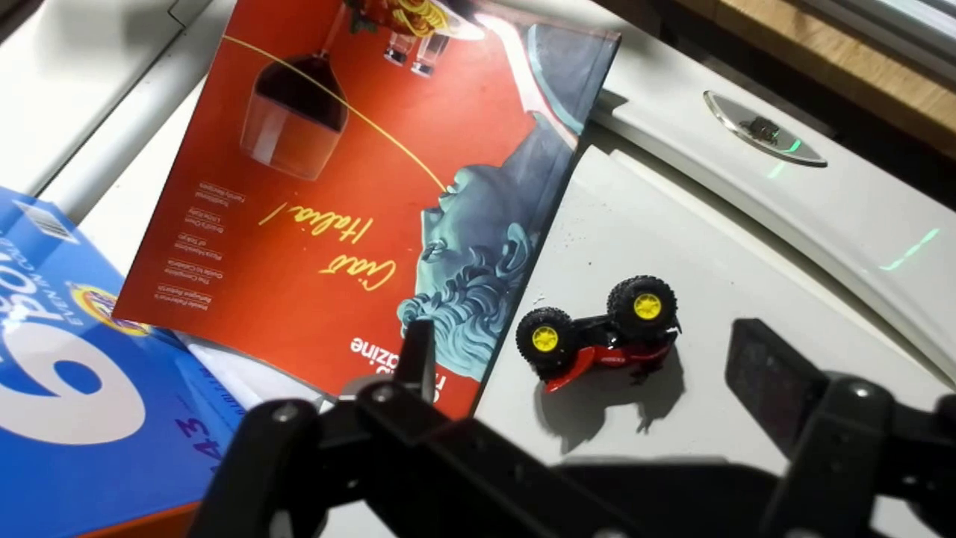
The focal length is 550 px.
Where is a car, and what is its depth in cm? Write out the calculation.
Location: (603, 339)
Edges: (530, 363), (676, 315)
Size in pixels = sqrt((676 - 530)**2 + (363 - 315)**2) = 154 px
Actual size ~ 7.5 cm
Distance = focal length * actual size / size in pixels = 550 * 7.5 / 154 = 26.8 cm
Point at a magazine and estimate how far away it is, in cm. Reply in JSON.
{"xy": [373, 187], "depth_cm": 35.7}
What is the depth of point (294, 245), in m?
0.355
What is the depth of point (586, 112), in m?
0.342
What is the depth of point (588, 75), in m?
0.347
